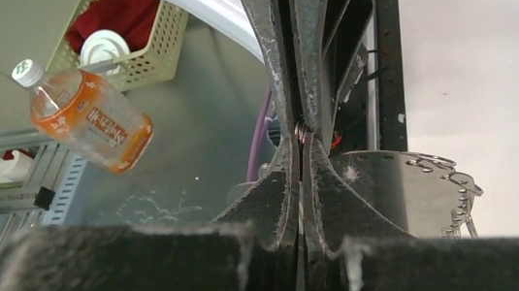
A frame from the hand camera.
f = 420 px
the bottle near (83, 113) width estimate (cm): 9.6
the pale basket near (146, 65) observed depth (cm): 66.9
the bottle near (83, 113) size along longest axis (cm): 19.6
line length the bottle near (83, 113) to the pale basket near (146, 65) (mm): 161
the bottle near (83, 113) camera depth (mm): 528
